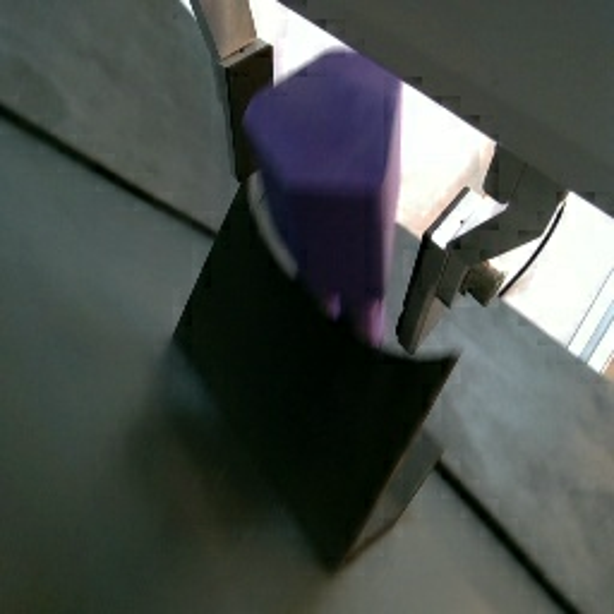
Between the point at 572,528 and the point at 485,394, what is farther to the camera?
the point at 485,394

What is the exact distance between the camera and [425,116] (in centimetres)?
61.9

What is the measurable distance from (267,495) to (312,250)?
0.076 m

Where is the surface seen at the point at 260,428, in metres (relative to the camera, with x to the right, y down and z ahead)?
(-0.017, 0.039, 0.164)

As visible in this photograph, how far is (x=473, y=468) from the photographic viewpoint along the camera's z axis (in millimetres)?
327

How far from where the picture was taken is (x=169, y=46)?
424mm

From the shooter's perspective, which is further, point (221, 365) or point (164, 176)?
point (164, 176)

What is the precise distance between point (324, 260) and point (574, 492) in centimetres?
32.7

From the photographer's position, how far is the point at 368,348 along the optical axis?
0.468 feet

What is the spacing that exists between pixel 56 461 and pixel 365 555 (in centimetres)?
12.0

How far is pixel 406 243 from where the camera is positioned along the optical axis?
49.6cm

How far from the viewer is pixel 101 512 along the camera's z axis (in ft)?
0.312

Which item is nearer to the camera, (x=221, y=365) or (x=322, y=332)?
(x=322, y=332)

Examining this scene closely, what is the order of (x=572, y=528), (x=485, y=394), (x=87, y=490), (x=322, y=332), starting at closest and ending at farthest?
(x=87, y=490) → (x=322, y=332) → (x=572, y=528) → (x=485, y=394)

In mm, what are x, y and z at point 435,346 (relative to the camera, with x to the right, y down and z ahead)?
(145, 30, 403)

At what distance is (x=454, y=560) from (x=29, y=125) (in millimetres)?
380

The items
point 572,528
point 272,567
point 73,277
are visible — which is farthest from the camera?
point 572,528

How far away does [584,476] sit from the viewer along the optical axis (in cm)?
32.6

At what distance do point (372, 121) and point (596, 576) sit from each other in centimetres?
33.0

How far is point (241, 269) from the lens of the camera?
18.1 centimetres

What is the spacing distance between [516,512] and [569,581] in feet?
0.149

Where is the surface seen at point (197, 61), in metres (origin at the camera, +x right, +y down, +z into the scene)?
(-0.126, -0.231, 0.463)

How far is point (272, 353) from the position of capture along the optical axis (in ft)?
0.544
